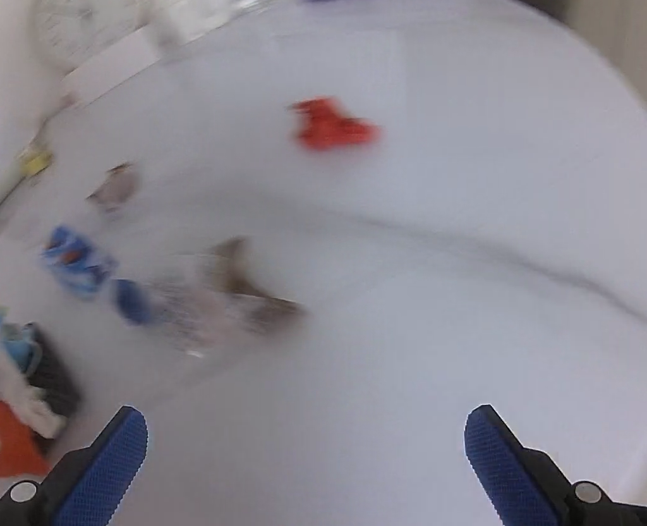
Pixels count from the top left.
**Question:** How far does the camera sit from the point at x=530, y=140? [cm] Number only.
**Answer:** 32.5

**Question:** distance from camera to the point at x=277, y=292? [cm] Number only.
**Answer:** 28.8

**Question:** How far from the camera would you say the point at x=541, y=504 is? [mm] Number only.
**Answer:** 60

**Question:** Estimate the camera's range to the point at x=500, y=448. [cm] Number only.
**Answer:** 8.2

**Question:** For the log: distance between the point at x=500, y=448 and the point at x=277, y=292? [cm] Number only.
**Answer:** 22.2

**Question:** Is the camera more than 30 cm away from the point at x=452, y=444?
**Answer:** no

